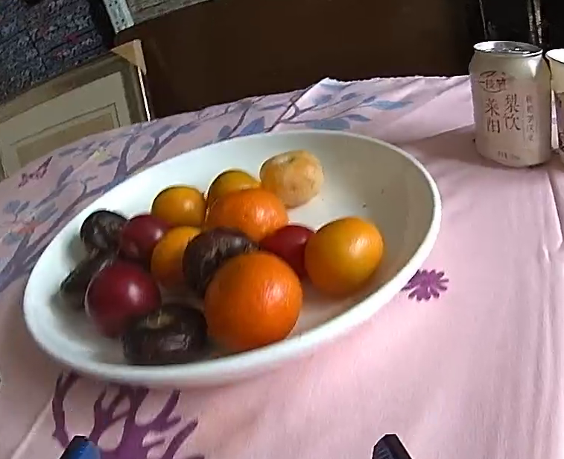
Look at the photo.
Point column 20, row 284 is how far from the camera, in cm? 33.3
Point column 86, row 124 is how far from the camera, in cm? 122.1
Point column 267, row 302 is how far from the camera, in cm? 18.7
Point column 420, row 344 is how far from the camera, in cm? 20.1
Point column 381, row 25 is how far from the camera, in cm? 101.2
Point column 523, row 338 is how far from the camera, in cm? 18.7
